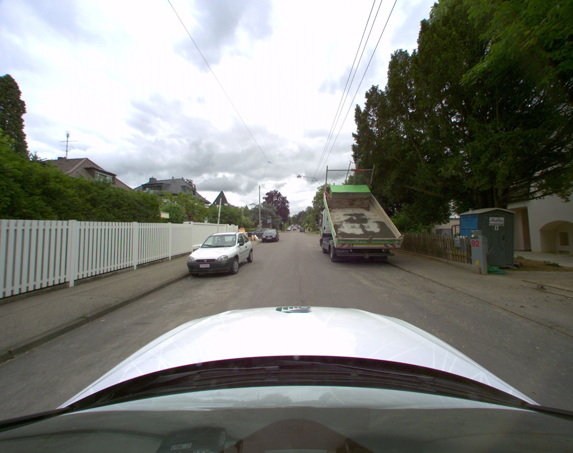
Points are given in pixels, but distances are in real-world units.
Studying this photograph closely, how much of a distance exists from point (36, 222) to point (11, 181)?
90cm

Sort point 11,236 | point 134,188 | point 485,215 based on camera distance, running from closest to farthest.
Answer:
point 11,236 < point 485,215 < point 134,188

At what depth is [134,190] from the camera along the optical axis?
9.18 metres

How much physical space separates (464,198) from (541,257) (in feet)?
19.6

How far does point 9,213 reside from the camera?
15.2 ft

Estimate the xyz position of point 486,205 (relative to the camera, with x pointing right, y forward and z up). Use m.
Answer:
(8.56, 9.37, 0.85)

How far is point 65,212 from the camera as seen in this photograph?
19.5 feet

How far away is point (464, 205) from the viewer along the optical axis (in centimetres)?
903

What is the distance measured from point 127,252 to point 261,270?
15.1 ft

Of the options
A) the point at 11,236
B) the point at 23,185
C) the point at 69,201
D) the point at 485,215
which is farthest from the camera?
the point at 485,215

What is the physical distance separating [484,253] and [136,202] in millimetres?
12859

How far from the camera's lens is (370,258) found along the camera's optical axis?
9.60 metres

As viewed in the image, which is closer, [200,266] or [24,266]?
[24,266]

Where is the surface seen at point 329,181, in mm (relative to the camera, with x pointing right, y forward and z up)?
(1978, 10863, 2196)

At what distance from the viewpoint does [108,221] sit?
719cm

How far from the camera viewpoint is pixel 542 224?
12118mm

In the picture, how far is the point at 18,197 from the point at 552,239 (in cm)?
2214

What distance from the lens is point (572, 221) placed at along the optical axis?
10586mm

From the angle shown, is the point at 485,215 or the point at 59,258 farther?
the point at 485,215

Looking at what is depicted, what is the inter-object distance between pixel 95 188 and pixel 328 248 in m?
8.95

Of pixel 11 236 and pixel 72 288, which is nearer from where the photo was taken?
pixel 11 236

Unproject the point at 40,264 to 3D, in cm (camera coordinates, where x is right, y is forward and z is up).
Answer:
(-558, 478, -87)

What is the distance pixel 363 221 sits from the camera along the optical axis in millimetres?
9500
